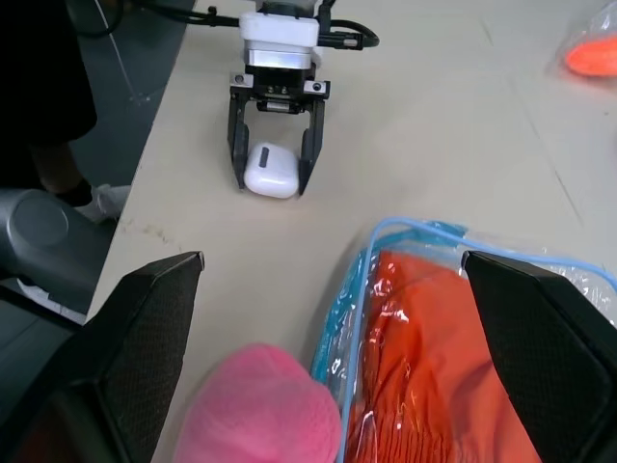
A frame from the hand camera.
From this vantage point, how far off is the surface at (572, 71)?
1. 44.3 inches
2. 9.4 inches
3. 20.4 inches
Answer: 3. 20.4 inches
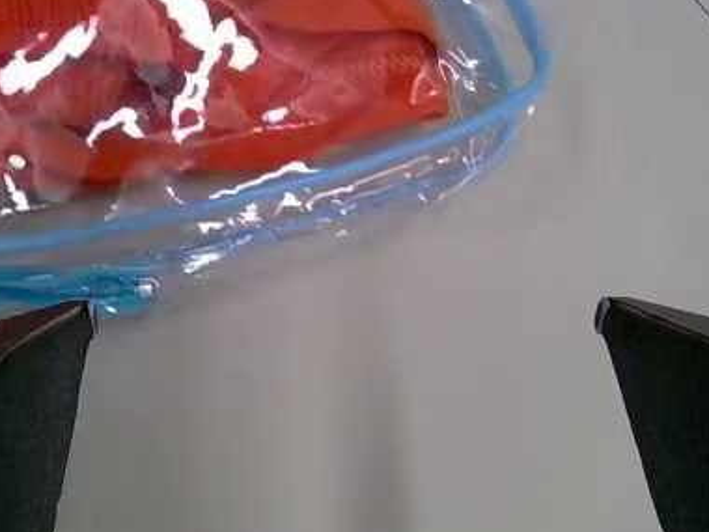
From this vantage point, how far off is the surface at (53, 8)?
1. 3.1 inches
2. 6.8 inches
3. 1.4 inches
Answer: 2. 6.8 inches
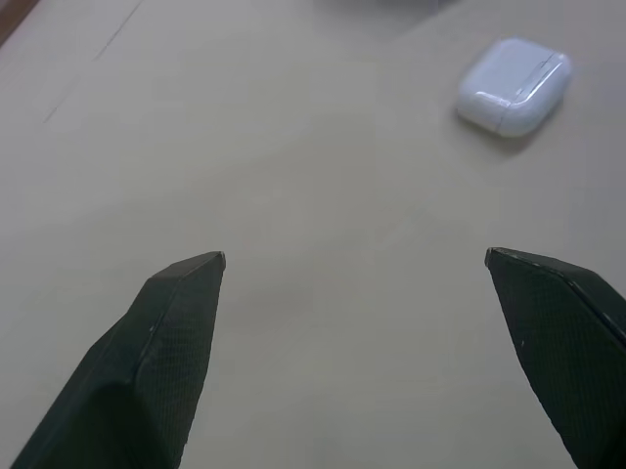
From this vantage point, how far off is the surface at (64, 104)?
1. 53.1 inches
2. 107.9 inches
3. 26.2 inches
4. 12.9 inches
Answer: 4. 12.9 inches
